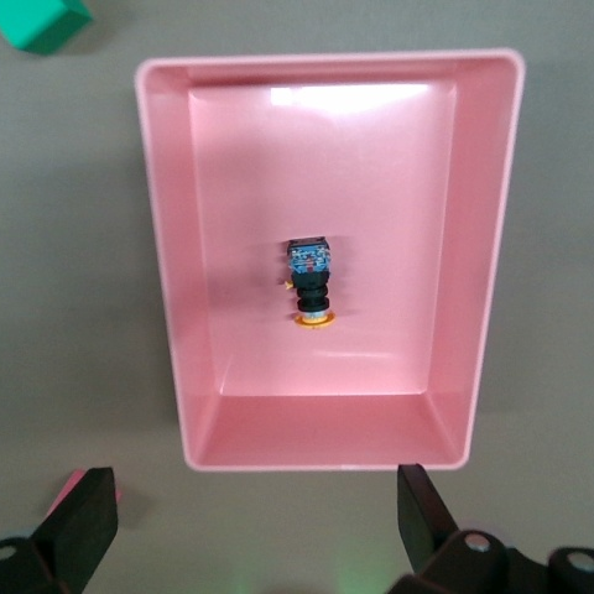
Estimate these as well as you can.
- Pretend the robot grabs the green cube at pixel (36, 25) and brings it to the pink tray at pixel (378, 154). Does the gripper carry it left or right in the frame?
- Right.
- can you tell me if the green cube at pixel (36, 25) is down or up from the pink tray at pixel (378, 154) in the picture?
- Up.
